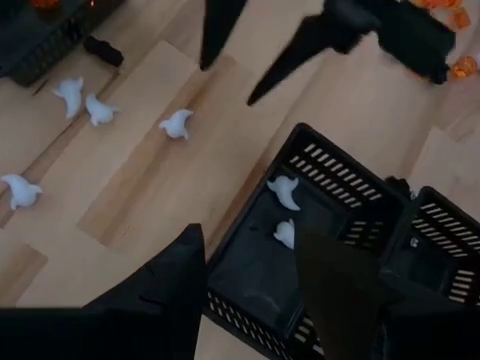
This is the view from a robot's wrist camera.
If the white ghost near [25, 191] were moved slightly leftward in the frame, would it get farther from the orange rounded decoration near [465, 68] in the image? yes
Suppose you list the objects from nearest to farthest relative to the camera. Is the white ghost listed earlier than the orange rounded decoration? yes
Which side of the orange rounded decoration, right or left, should a spoon go if it must sit between the orange rounded decoration and the white ghost in the picture? left
Suppose the orange rounded decoration and the white ghost traded spots. Would the orange rounded decoration then be farther from the camera than the white ghost? no
If this photo were printed as a transparency, would the black basket near [351, 205] appear on the right or left when viewed face-down? left
With scissors working down from the picture's top, which of the orange rounded decoration or the white ghost do they reach first? the orange rounded decoration
